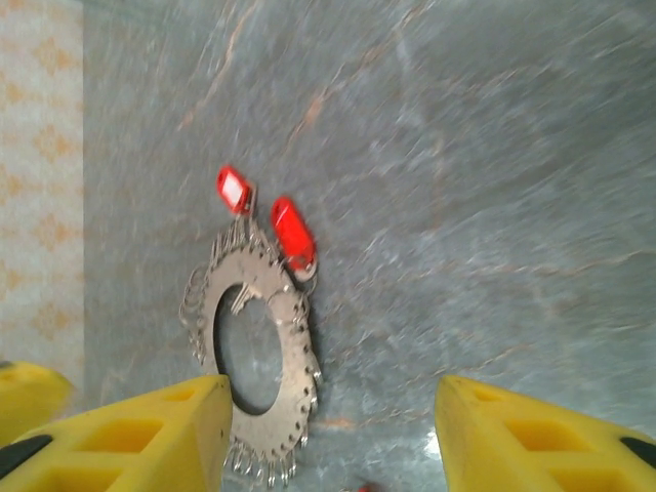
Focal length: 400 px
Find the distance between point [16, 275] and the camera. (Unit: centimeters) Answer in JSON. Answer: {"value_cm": 60.8}
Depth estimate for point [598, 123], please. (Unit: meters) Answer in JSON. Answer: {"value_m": 0.124}
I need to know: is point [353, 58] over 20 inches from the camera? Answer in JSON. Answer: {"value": false}
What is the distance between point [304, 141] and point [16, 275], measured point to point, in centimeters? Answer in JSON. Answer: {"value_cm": 61.2}
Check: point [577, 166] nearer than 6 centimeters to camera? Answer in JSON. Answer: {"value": false}
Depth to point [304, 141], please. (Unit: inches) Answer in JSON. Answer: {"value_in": 9.0}
